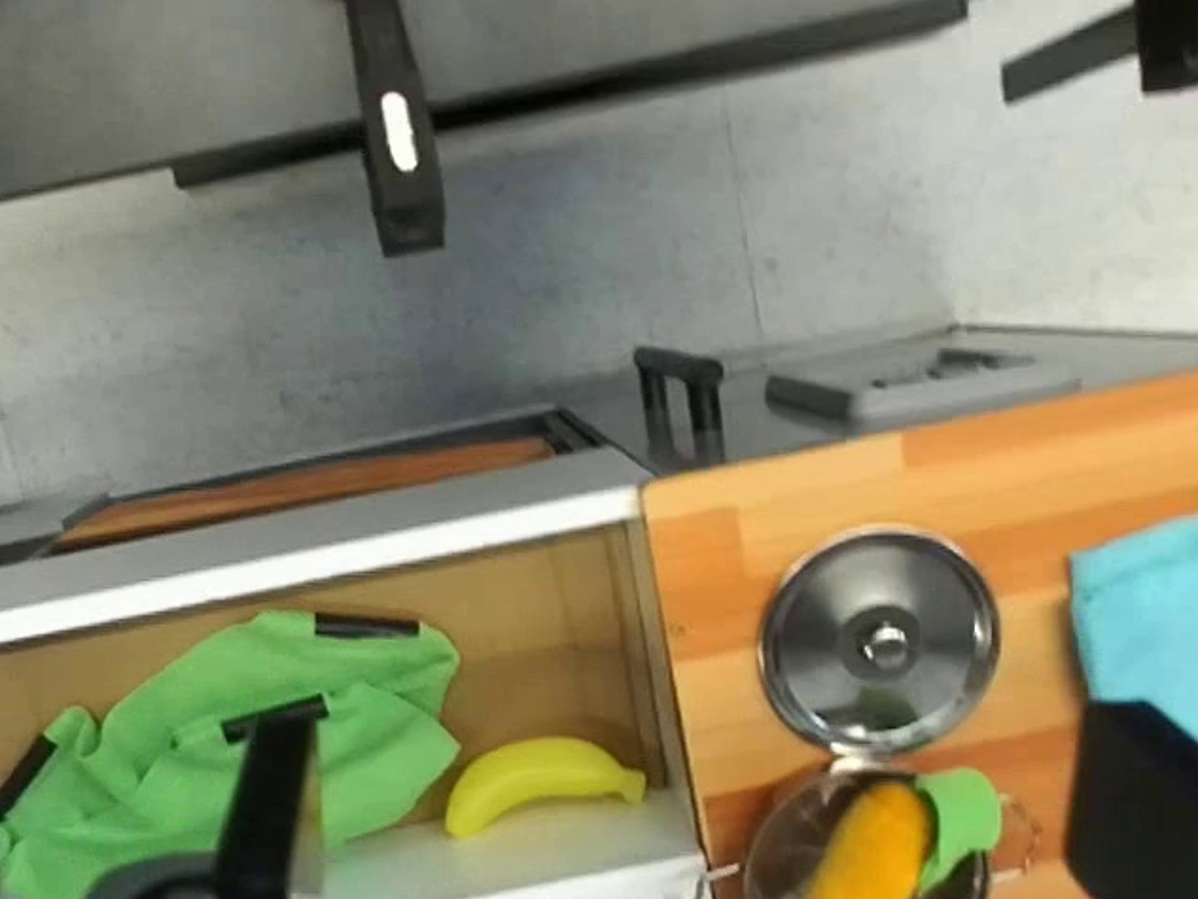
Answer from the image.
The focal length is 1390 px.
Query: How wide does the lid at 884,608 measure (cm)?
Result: Something like 9.3 cm.
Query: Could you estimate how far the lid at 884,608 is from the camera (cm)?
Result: The lid at 884,608 sits about 55.7 cm away.
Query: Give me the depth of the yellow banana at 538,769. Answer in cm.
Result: It's about 67.1 cm away.
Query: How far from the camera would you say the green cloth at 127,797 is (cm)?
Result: I'd say 66.8 cm.
